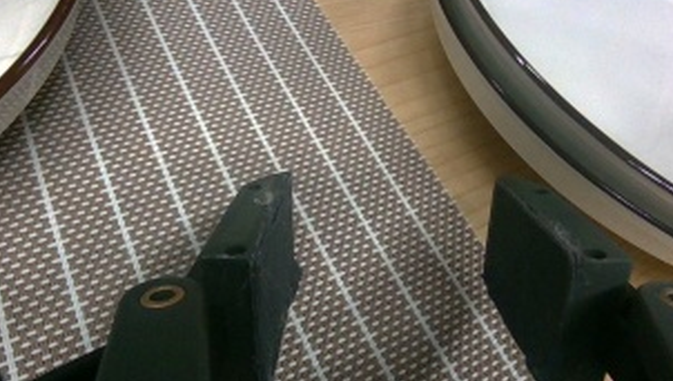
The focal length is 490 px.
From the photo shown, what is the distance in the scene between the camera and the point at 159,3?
0.147 metres

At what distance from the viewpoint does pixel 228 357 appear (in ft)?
0.234

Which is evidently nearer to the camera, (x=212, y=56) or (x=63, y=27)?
(x=63, y=27)

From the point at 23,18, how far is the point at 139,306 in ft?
0.310

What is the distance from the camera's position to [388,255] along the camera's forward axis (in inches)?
4.51

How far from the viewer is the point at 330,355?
0.100 m

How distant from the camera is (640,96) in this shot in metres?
0.147

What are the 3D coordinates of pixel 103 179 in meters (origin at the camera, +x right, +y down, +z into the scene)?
(-0.054, -0.003, 0.113)

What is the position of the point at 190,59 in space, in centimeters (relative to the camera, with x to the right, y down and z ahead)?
(-4.1, -3.7, 13.7)

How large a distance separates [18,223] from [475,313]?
0.102 m

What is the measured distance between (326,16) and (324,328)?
0.331 feet

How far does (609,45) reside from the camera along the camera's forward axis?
15.9 centimetres

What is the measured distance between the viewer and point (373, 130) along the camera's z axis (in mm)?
134

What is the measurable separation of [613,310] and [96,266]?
0.313 ft

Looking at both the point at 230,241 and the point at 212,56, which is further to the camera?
the point at 212,56

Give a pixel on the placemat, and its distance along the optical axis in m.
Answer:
(152, 154), 0.118 m

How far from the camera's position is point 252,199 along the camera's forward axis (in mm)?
86

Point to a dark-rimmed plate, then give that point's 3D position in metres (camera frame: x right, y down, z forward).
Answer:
(656, 74), at (0.105, -0.038, 0.156)

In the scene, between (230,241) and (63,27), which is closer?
(230,241)
